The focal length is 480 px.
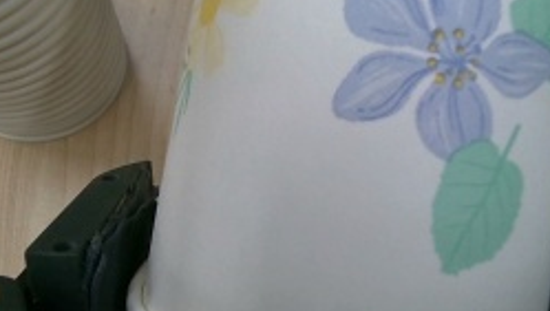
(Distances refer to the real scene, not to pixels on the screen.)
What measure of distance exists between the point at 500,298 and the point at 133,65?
7.02 inches

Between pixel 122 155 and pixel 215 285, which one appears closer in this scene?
pixel 215 285

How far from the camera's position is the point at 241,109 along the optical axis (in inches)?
2.65

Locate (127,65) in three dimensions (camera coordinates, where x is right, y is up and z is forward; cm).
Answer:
(-6.3, 3.8, 20.5)

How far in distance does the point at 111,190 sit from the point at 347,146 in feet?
0.15

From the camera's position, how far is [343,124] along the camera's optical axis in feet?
0.20

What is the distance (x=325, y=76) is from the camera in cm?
6.3

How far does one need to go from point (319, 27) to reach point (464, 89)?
0.066ft

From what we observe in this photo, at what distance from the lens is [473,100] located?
62 millimetres

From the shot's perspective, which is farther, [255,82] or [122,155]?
[122,155]

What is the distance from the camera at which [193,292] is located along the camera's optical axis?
68 millimetres

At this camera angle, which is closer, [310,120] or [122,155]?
[310,120]

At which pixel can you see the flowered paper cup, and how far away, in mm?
(352, 197), 62 mm

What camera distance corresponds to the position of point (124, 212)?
8.2 cm

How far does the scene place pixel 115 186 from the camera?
0.09 m

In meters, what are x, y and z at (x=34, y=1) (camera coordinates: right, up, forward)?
(-0.062, 0.040, 0.125)

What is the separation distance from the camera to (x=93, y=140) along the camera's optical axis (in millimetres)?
195

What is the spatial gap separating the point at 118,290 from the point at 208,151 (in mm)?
30
